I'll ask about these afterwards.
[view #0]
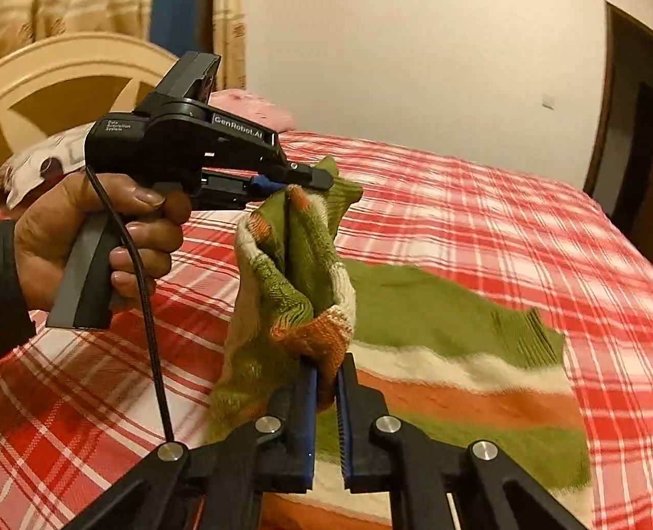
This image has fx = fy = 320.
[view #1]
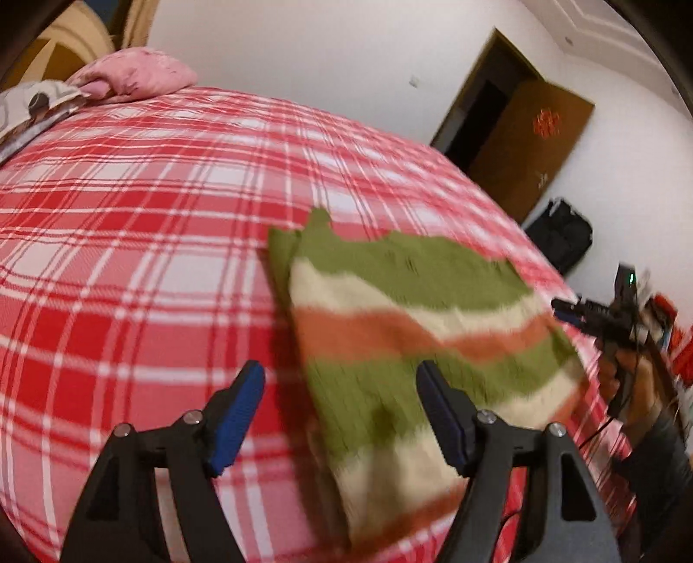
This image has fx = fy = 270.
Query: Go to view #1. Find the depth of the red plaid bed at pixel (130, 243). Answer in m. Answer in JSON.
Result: {"value_m": 0.168}
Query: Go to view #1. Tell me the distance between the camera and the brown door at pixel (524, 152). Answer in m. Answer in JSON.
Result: {"value_m": 1.849}
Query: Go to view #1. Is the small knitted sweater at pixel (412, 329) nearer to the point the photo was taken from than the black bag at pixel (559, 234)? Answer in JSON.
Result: {"value": true}
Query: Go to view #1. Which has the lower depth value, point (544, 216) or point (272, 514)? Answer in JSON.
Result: {"value": "point (272, 514)"}
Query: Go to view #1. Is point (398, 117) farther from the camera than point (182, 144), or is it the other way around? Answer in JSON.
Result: {"value": "point (398, 117)"}
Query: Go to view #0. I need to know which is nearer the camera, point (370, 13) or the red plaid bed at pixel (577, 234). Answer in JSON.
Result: {"value": "red plaid bed at pixel (577, 234)"}
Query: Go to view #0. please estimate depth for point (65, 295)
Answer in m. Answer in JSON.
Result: {"value_m": 0.127}
